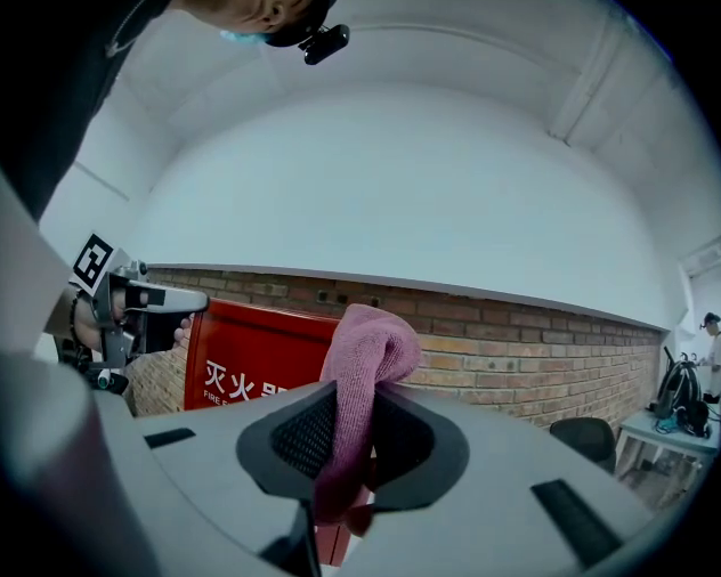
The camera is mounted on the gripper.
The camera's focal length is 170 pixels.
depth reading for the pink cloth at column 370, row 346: 0.097 meters
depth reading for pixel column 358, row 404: 0.081 meters
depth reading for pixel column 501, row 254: 0.468 meters
